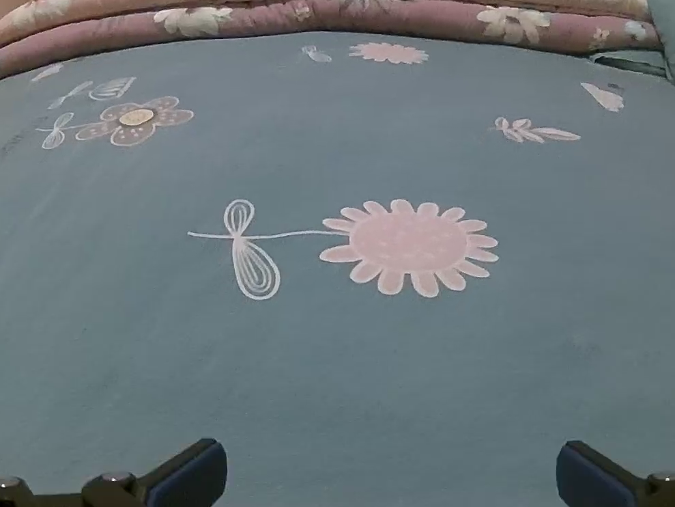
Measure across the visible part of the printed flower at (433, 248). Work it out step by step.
Real size ~ 12.2 cm
Edge pixels: (347, 243), (492, 253)
Size in pixels = sqrt((492 - 347)**2 + (253 - 243)**2) = 145 px
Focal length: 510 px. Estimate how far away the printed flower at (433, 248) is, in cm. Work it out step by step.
Depth = focal length * real size / size in pixels = 510 * 12.2 / 145 = 42.9 cm
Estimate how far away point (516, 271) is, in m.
0.403
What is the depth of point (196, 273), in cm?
37.9
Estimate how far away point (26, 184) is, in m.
0.479
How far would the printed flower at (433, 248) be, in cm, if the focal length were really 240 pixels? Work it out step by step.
Depth = focal length * real size / size in pixels = 240 * 12.2 / 145 = 20.2 cm
